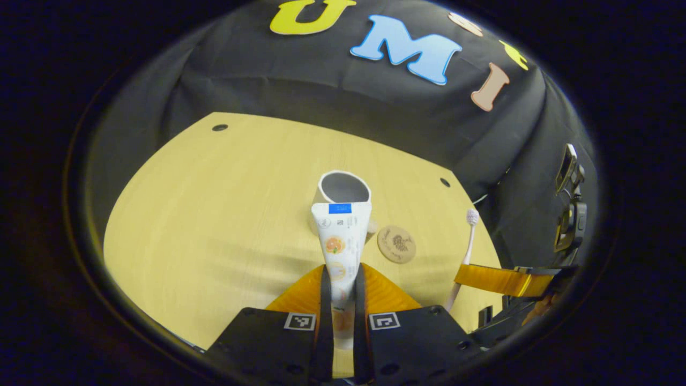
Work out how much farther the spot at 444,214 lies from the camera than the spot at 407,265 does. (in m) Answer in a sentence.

The distance from the camera to the spot at 444,214 minus the distance to the spot at 407,265 comes out to 0.153m.

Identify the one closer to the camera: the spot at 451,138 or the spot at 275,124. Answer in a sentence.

Of the spot at 451,138 and the spot at 275,124, the one in front from the camera's view is the spot at 275,124.

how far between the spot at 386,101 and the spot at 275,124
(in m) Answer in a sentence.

The Euclidean distance from the spot at 386,101 to the spot at 275,124 measures 0.402m.

